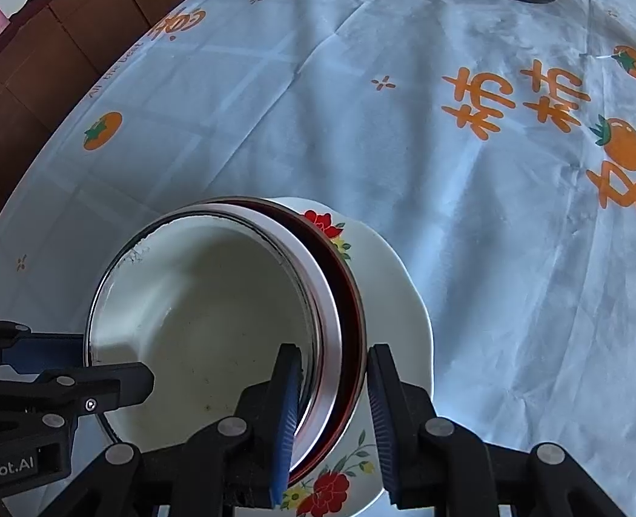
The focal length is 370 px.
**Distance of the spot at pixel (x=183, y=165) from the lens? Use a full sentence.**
The spot at pixel (x=183, y=165) lies at roughly 11.3 inches from the camera.

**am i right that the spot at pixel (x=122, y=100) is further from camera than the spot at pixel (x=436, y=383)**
yes

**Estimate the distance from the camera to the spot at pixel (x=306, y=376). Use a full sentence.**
The spot at pixel (x=306, y=376) is at a depth of 4.5 inches.

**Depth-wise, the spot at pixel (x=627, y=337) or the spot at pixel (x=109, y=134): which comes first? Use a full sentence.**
Of the spot at pixel (x=109, y=134) and the spot at pixel (x=627, y=337), the one nearer the lens is the spot at pixel (x=627, y=337).

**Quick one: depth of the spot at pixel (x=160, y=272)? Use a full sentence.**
The camera sees the spot at pixel (x=160, y=272) at a depth of 6.3 inches.

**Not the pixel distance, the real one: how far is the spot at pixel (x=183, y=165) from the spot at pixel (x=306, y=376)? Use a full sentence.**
The 3D distance between the spot at pixel (x=183, y=165) and the spot at pixel (x=306, y=376) comes to 9.2 inches.

